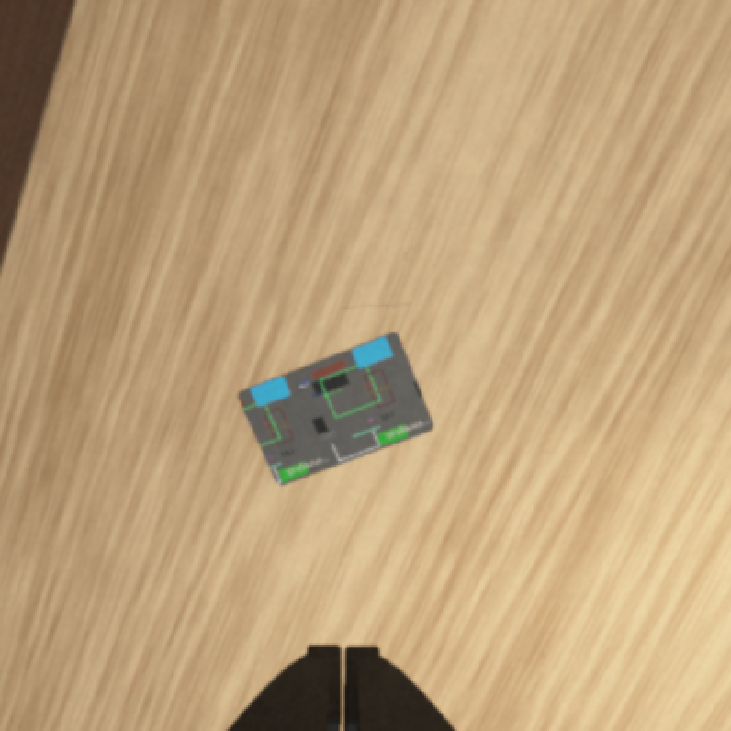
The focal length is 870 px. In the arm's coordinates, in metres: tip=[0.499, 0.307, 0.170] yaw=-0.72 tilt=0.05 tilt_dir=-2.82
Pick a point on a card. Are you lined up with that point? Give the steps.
Card: pixel (337, 408)
Going straight down, the gripper lands at: (358, 369)
Error right in the image ≈ -0.011 m
Error up in the image ≈ -0.020 m
Image right, in the arm's axes = (cos(yaw), sin(yaw)) = (cos(-0.72), sin(-0.72)) = (0.752, -0.659)
Image up, in the arm's axes = (-sin(yaw), cos(yaw)) = (0.659, 0.752)
Move = error right * image right + error up * image up = -0.011 * (0.752, -0.659) + (-0.020) * (0.659, 0.752) = (-0.021, -0.008) m
Target = tip + move = (0.499, 0.307) + (-0.021, -0.008) = (0.478, 0.299) m
Distance to move = sqrt((-0.021)^2 + (-0.008)^2) = 0.022 m
Lined up (within 0.02 m)? 0.022 >= 0.02, so no
